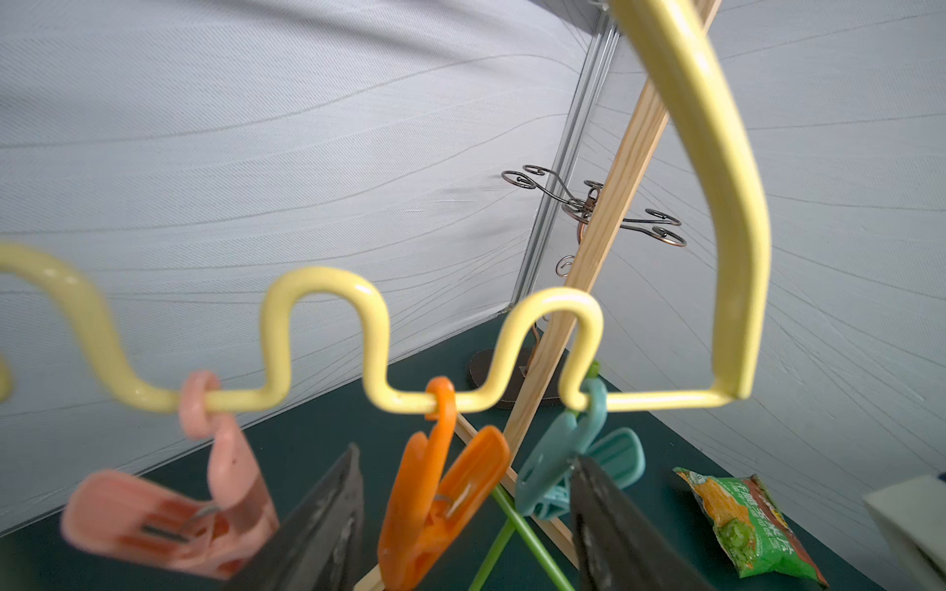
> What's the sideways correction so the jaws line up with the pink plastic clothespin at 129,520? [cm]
7.6 left
